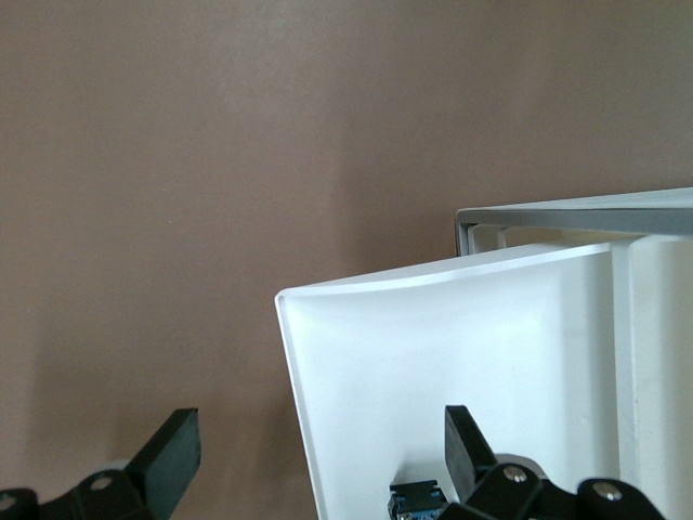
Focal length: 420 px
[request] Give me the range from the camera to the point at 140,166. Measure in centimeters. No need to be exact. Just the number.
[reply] 38
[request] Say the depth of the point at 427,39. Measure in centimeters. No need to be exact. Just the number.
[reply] 39
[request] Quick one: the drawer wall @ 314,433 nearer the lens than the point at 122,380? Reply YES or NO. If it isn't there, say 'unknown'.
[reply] YES
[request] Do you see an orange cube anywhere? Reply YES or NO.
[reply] NO
